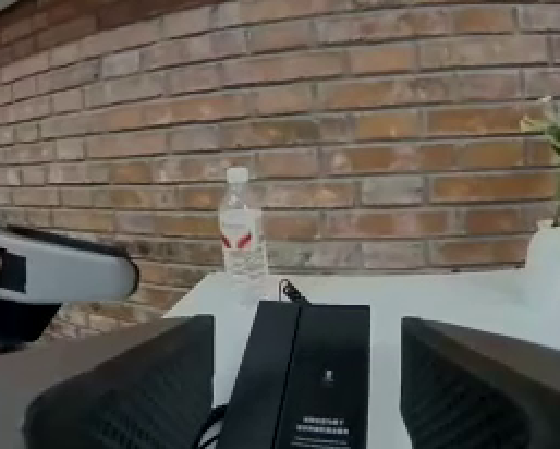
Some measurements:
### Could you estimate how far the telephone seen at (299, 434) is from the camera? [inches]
Maybe 10.1 inches.

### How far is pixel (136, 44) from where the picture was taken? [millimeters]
About 608 millimeters from the camera.

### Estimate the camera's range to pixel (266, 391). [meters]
About 0.291 meters.

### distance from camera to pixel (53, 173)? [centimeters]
That's 77.1 centimeters.

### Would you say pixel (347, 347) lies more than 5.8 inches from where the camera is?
Yes.

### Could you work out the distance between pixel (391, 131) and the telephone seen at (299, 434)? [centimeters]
It comes to 46.4 centimeters.

